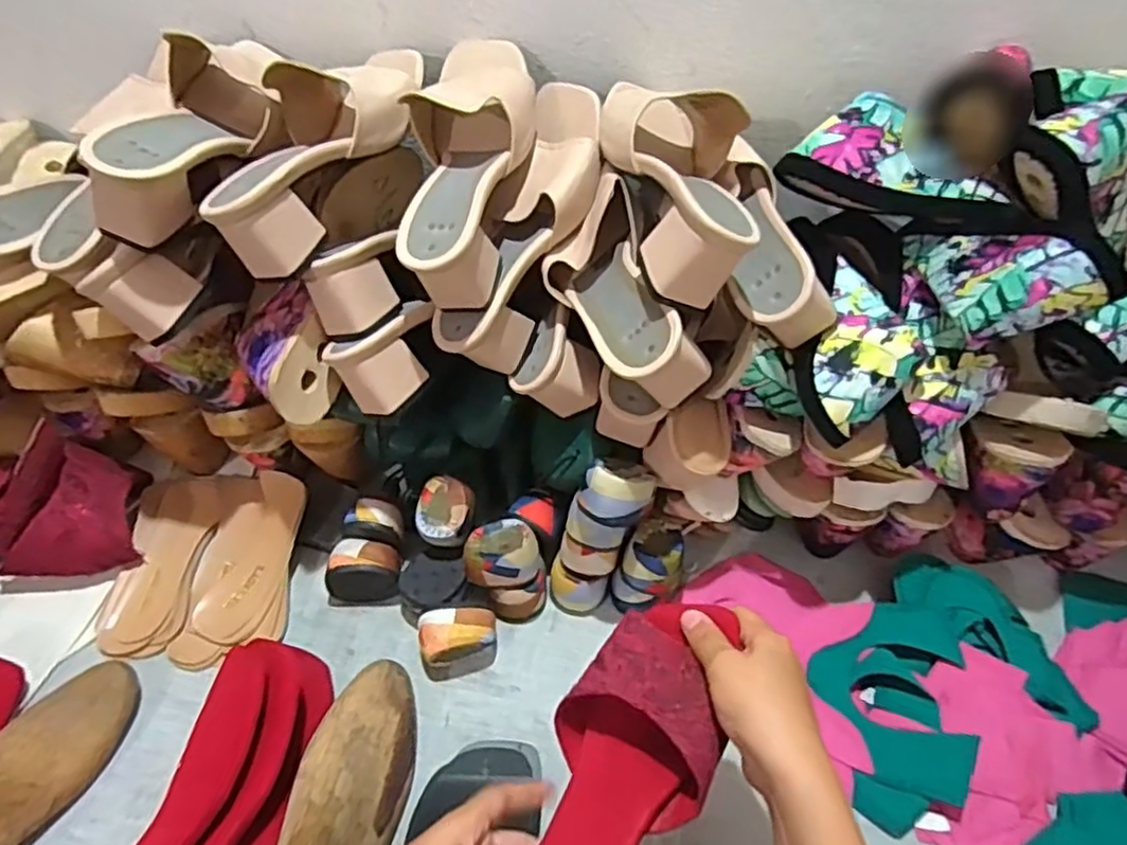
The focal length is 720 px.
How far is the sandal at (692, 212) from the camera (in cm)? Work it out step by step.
Opposite edges: (676, 91), (696, 309)
True span ≈ 15.7 cm
Apparent span = √((696 - 676)² + (309 - 91)²) = 219 px
Depth = focal length × true span / apparent span = 720 × 15.7 / 219 = 51.6 cm
